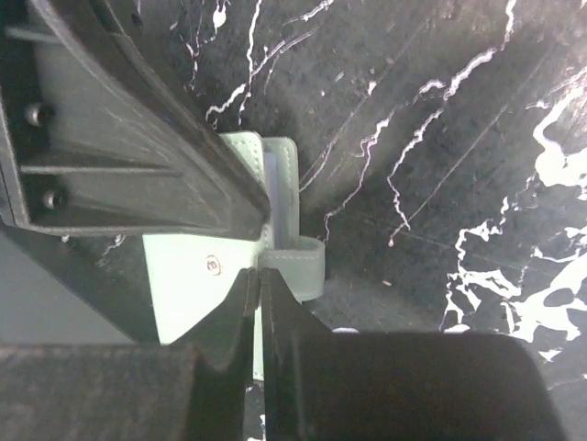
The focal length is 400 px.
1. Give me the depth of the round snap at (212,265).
Roughly 16.4 cm
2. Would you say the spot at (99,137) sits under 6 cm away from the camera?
No
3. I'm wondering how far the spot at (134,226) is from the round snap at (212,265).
Roughly 3.9 cm
